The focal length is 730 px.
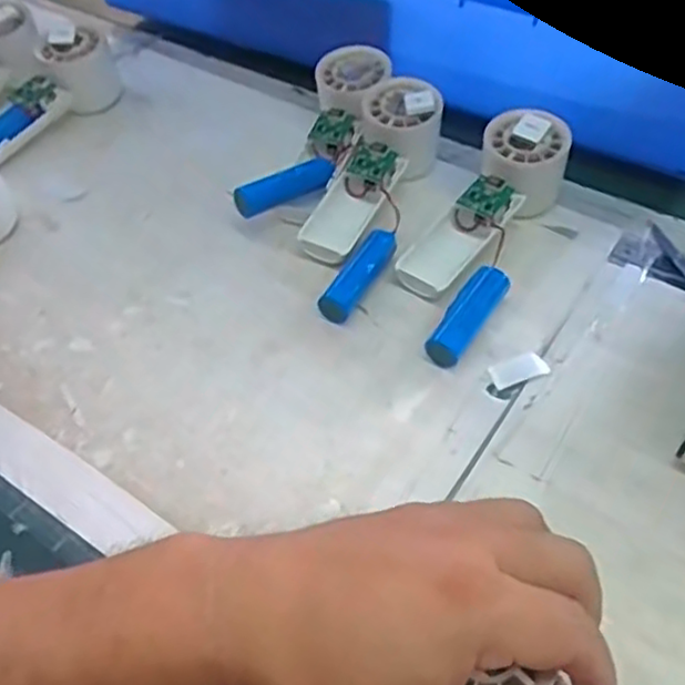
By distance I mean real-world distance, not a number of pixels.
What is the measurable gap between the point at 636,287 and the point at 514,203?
0.10 m

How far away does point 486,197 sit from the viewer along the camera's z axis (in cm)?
48.2

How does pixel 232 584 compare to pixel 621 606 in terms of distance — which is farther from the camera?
pixel 621 606

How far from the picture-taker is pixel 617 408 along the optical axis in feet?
1.35

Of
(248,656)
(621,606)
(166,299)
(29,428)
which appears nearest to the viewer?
(248,656)

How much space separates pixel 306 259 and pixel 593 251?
0.20 metres

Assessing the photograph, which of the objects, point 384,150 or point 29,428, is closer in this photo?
point 29,428

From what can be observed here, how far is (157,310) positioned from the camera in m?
0.47

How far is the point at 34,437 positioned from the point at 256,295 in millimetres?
157

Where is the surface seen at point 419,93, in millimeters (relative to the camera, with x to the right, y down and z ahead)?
(55, -176, 518)

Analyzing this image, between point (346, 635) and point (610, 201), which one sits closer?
point (346, 635)

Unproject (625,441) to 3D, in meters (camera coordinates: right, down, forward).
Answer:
(0.154, 0.054, 0.398)

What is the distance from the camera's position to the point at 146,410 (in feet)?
1.36

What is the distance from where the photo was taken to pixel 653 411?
410mm

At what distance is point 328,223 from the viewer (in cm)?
49.2

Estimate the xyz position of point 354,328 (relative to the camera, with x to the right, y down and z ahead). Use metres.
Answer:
(0.007, -0.009, 0.454)

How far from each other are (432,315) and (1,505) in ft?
0.87

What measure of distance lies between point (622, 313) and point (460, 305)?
4.23 inches

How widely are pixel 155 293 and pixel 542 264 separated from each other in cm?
25.6

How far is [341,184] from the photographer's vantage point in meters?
0.51

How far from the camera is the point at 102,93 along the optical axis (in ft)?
1.97

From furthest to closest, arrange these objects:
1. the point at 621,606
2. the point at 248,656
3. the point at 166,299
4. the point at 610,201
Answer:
the point at 610,201
the point at 166,299
the point at 621,606
the point at 248,656

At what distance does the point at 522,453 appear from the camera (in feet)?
1.29
